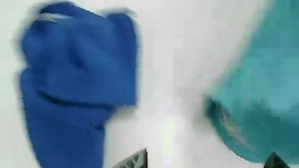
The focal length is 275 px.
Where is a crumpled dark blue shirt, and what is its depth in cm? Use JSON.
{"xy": [77, 82], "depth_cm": 29.7}
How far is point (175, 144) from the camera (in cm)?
30.2
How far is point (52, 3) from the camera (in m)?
0.32
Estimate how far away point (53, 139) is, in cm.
29.8
